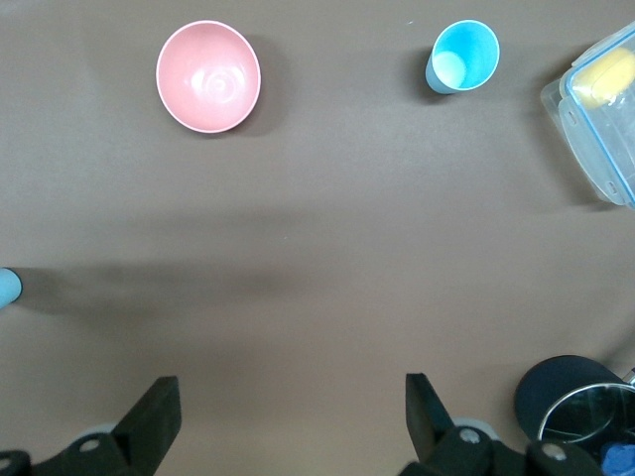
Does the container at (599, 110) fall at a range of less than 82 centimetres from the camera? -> yes
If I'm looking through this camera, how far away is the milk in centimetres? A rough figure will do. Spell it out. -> not in this picture
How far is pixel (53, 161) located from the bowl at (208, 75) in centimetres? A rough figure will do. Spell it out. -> twenty-seven centimetres
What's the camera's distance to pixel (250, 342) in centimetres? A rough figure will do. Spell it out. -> sixty centimetres
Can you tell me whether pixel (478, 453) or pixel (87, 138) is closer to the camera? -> pixel (478, 453)
